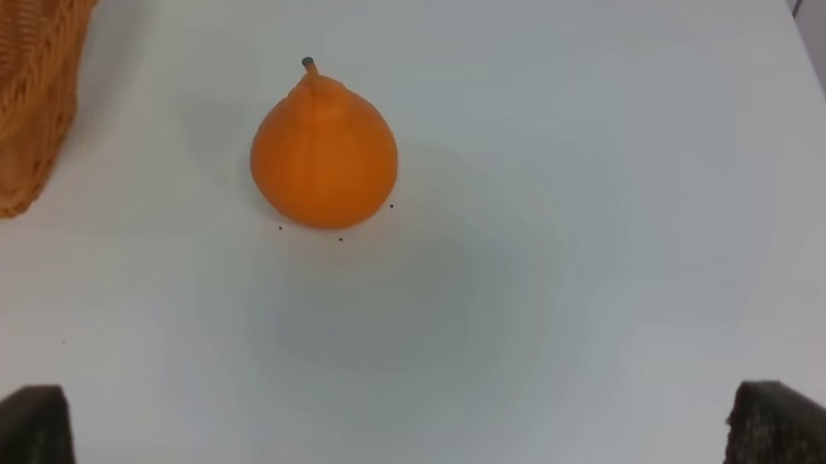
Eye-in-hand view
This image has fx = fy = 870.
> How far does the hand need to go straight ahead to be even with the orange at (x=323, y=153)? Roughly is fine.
0.34 m
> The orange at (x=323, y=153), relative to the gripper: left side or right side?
Left
